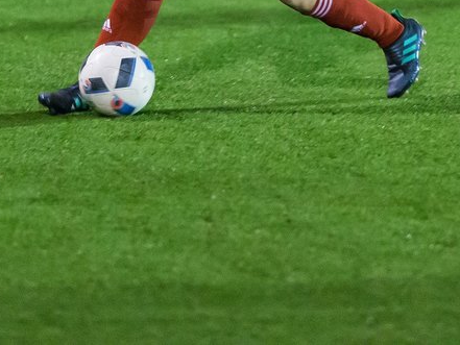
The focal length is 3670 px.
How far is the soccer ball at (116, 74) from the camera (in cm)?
1150.0
